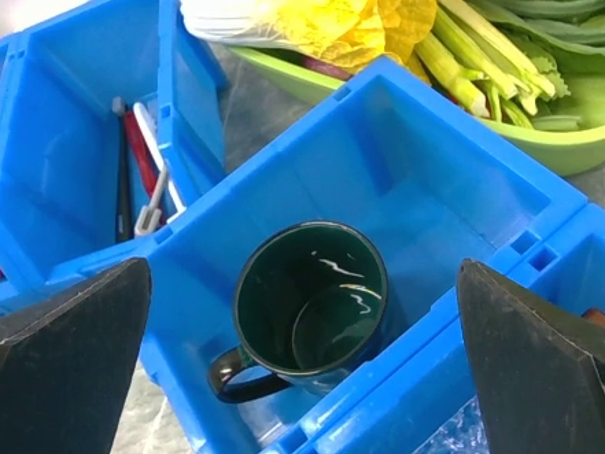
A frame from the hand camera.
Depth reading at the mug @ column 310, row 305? 36.8 centimetres.
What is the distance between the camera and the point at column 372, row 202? 40.2 centimetres.
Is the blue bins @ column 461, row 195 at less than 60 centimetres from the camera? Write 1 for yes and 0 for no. 1
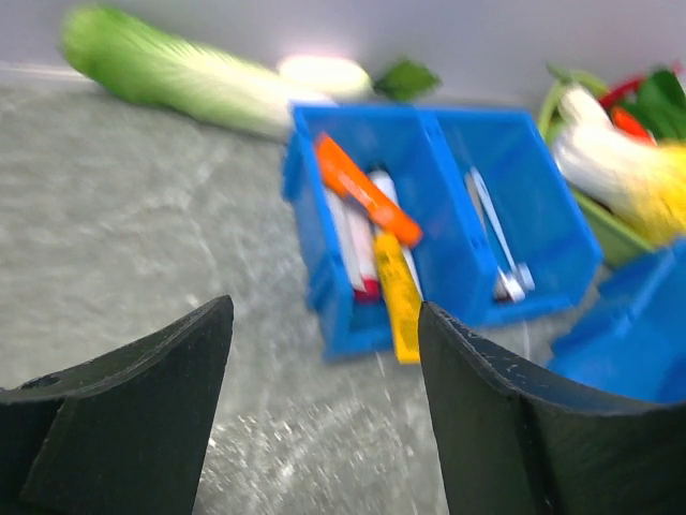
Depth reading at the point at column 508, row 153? 54.3 centimetres.
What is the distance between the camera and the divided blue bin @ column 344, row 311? 35.1 centimetres.
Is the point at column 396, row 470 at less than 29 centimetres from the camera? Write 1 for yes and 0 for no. 0
